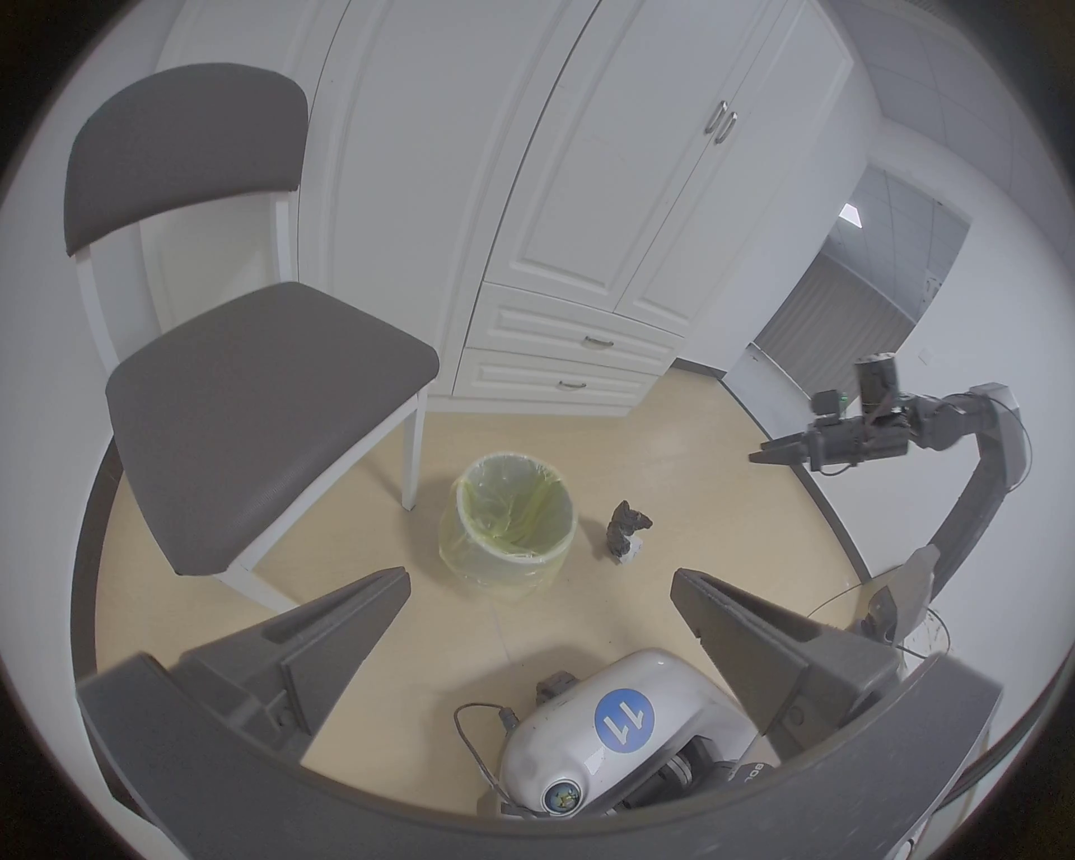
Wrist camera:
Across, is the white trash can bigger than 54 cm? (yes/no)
no

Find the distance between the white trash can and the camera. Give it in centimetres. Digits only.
63.8

